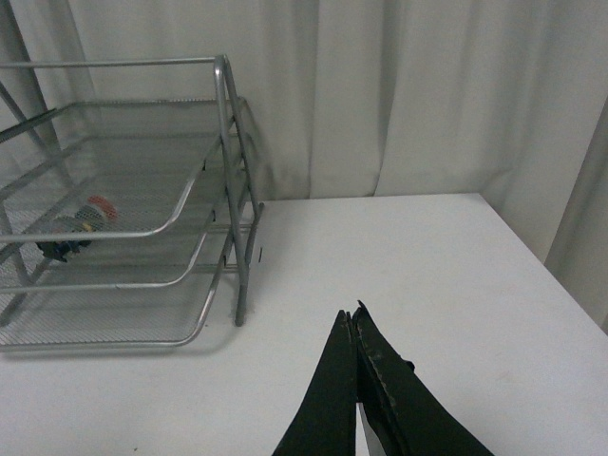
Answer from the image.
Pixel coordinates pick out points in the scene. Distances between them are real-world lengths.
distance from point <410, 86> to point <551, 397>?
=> Straight line: 44.5 cm.
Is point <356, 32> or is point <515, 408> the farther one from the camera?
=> Point <356, 32> is further.
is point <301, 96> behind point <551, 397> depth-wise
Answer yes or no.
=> Yes
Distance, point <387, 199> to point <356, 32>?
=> Around 28.4 cm.
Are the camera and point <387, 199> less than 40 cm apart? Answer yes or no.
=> No
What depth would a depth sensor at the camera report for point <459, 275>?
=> 51.4 cm.
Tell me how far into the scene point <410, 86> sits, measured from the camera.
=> Estimated at 57.6 cm.
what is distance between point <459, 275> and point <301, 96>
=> Approximately 35.5 cm.
